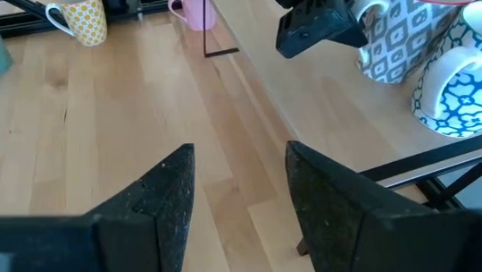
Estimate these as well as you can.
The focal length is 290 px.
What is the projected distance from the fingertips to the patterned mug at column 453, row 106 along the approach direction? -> 14.7 centimetres
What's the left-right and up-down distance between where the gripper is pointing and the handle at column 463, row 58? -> Right: 18.7 centimetres / up: 1.5 centimetres
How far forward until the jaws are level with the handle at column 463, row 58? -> 12.9 centimetres
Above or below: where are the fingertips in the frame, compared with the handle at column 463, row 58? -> Below
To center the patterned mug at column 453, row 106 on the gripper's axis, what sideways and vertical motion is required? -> Right: 20.8 centimetres / down: 3.2 centimetres
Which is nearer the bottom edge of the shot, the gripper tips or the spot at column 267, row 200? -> The spot at column 267, row 200
